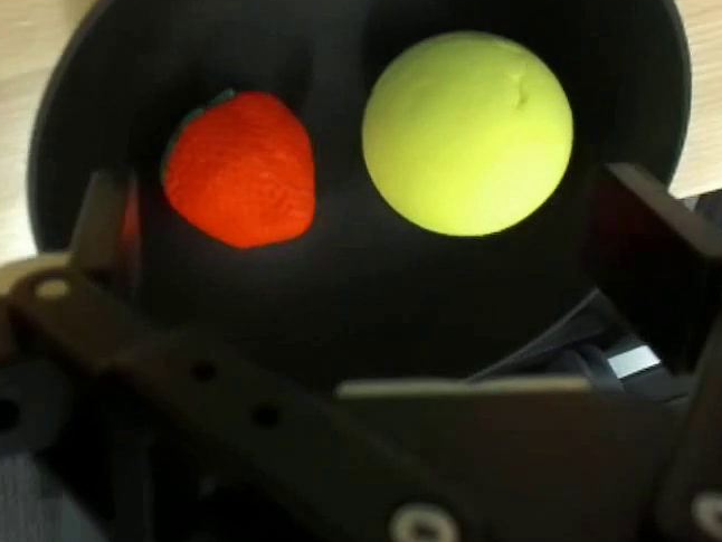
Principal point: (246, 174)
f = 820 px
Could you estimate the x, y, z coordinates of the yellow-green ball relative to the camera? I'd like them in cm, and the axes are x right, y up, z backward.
(5.8, 1.2, -21.3)
